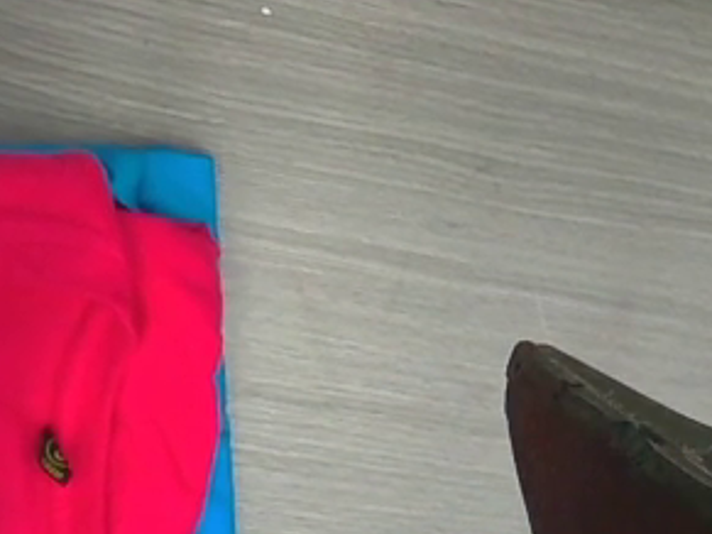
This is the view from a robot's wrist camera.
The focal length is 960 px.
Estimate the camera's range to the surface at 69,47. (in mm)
The surface at 69,47 sits about 370 mm away.
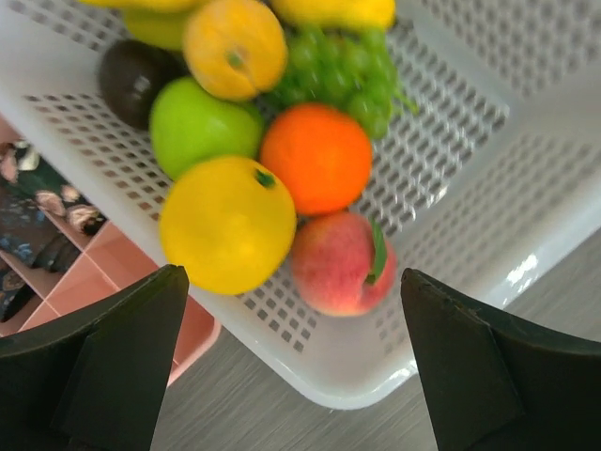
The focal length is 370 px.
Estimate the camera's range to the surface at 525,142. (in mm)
The surface at 525,142 sits about 247 mm away.
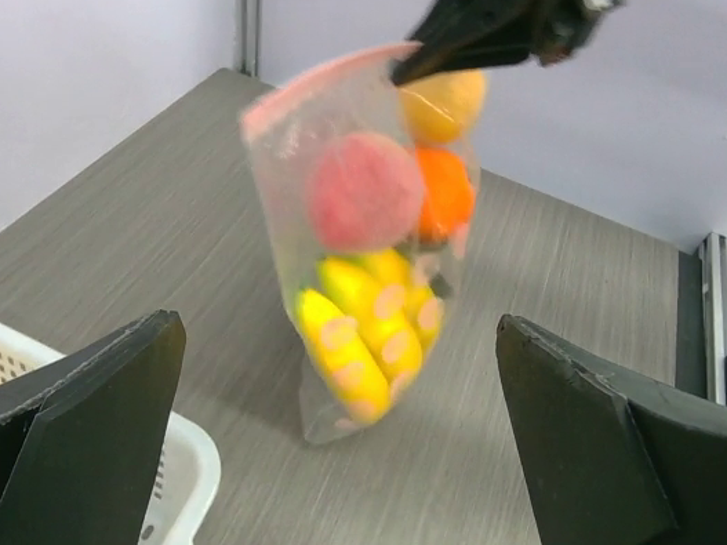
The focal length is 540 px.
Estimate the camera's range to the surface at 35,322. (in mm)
The surface at 35,322 sits about 494 mm away.
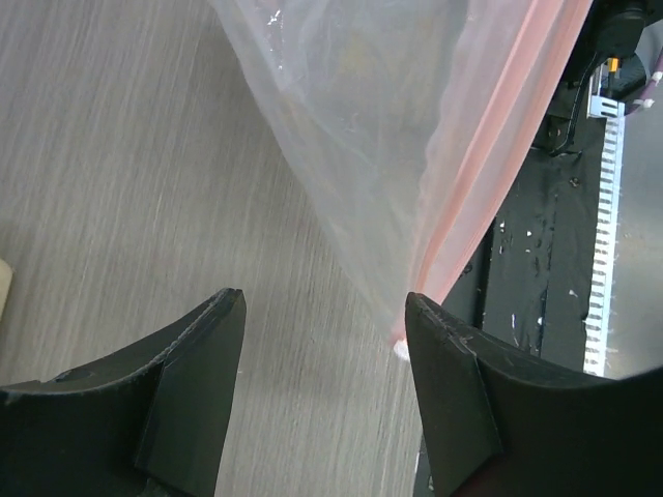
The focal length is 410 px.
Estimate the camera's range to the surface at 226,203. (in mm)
The surface at 226,203 sits about 389 mm away.
